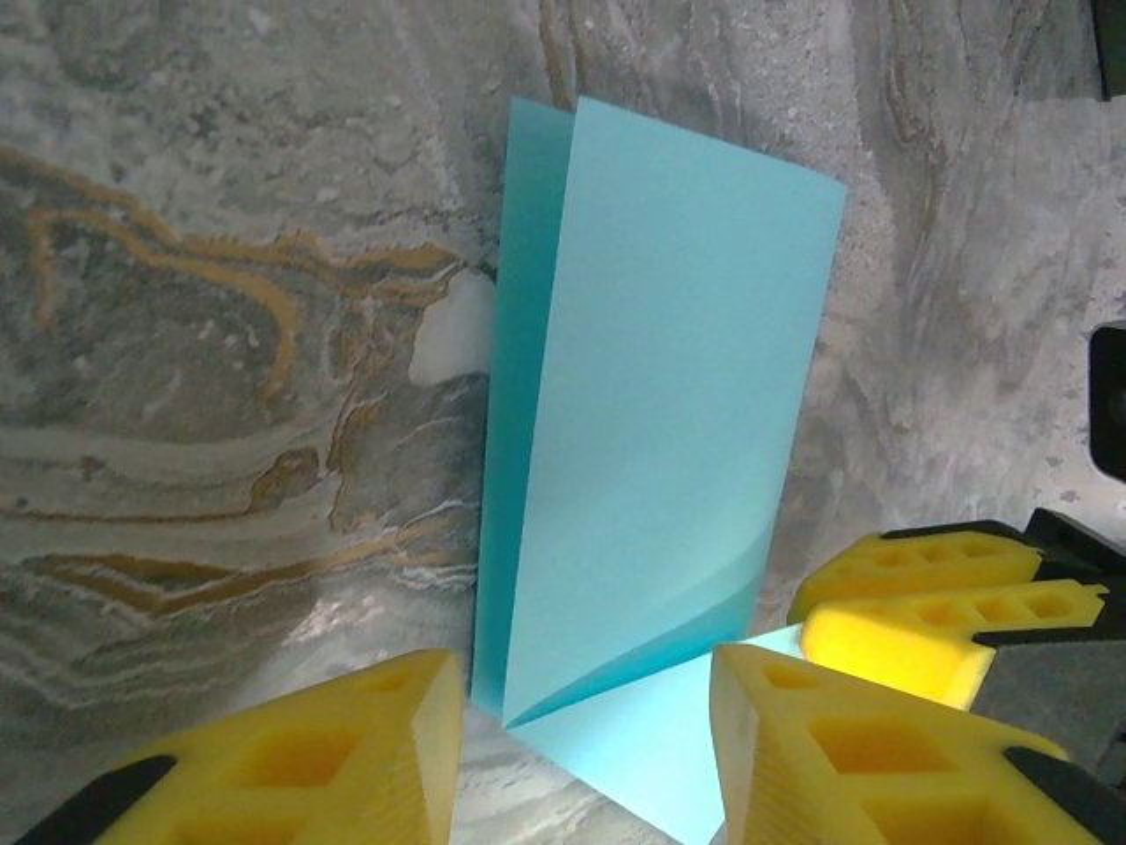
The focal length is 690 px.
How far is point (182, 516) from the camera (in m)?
0.08
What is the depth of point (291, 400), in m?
0.09
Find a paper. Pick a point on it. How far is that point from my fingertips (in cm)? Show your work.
Where the fingertips would meet: pixel (581, 683), depth ~ 9.3 cm
Paper: pixel (651, 405), depth ~ 12.5 cm
Ahead = object depth - fingertip depth = 12.5 - 9.3 = 3.2 cm
Right of the fingertips ~ 1.3 cm
Down from the fingertips ~ -3.8 cm
Straight-line distance = sqrt(ahead**2 + right**2 + down**2) = sqrt(3.2**2 + 1.3**2 + (-3.8)**2) = 5.1 cm
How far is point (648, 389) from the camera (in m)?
0.12
